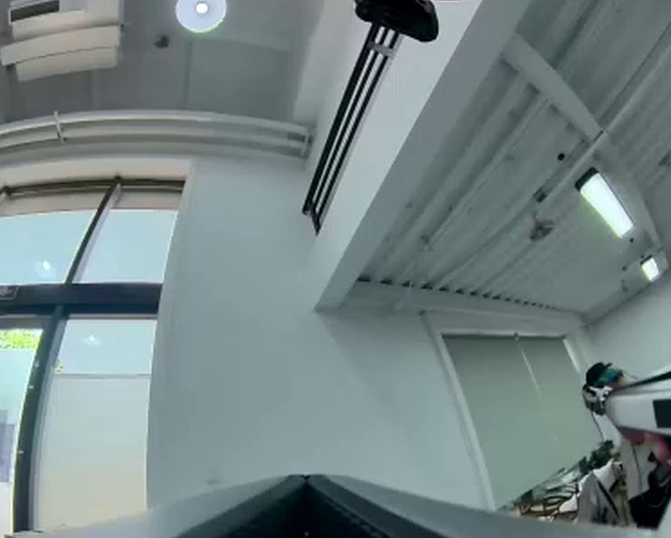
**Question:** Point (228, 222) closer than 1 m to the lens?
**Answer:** Nope

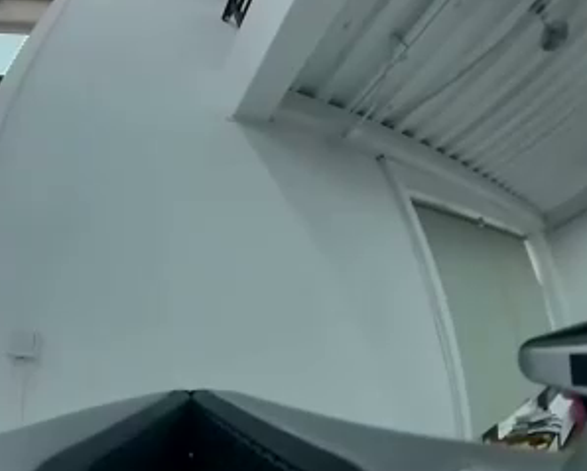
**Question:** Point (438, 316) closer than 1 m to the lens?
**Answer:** Nope

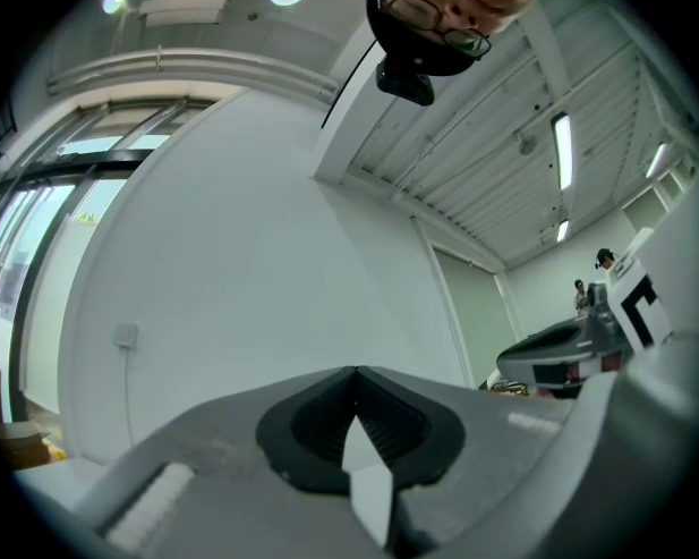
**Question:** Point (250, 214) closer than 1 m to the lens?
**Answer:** Yep

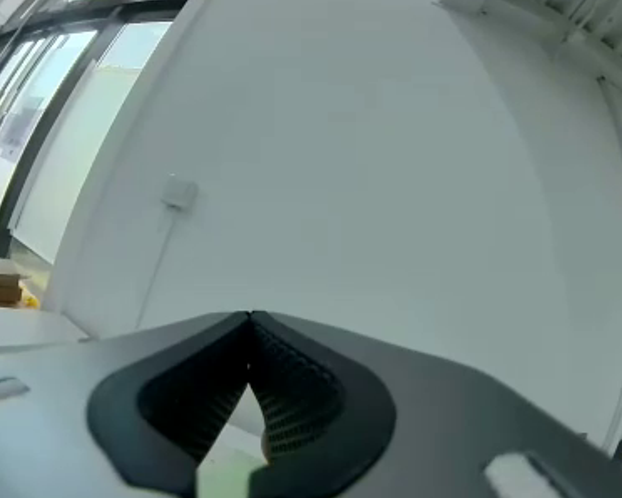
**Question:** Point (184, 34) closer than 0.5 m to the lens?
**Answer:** Nope

